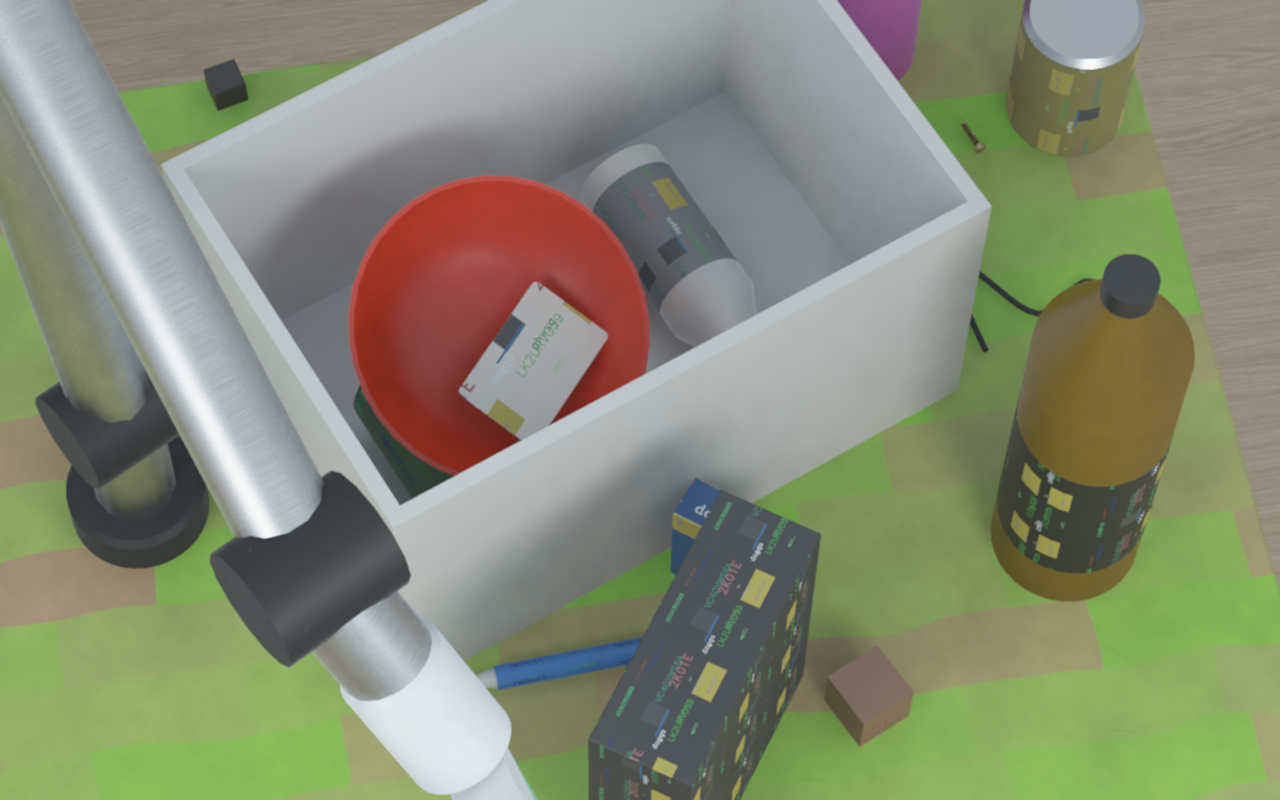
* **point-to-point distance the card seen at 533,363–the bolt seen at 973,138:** 1.2ft
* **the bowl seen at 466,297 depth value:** 7.1ft
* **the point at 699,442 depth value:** 6.9ft
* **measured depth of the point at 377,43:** 11.2ft
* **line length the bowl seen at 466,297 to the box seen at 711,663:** 1.0ft
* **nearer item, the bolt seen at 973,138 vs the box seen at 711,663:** the box
